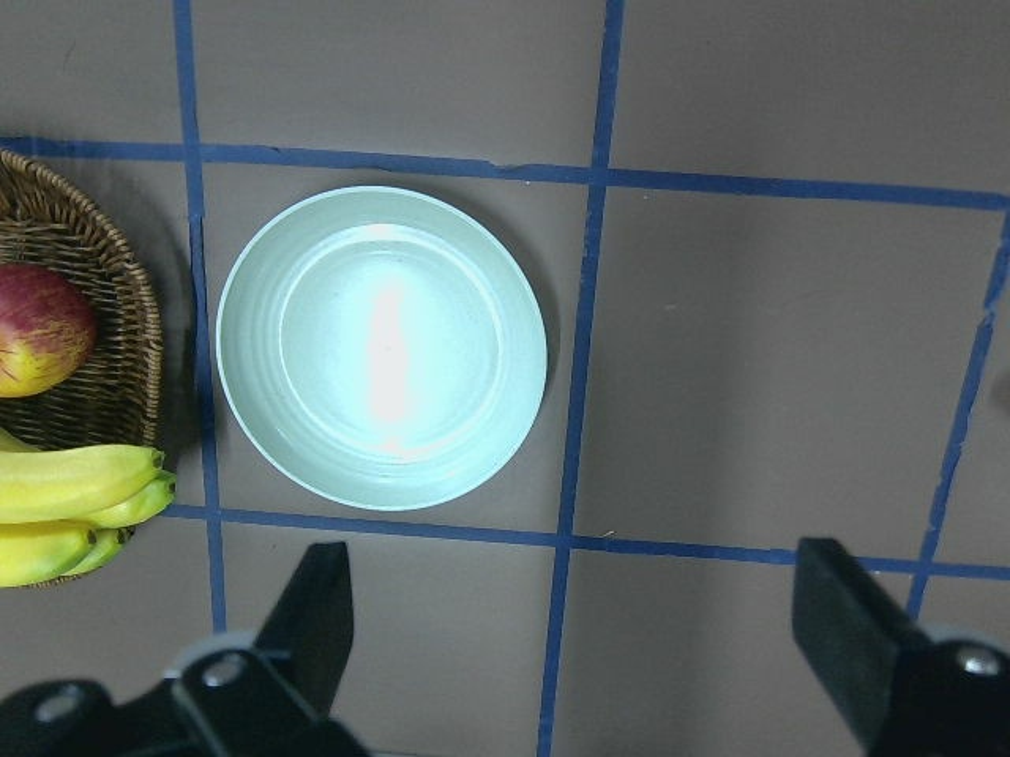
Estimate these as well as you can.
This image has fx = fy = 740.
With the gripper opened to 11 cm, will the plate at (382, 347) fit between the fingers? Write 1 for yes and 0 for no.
0

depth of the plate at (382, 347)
0.452 m.

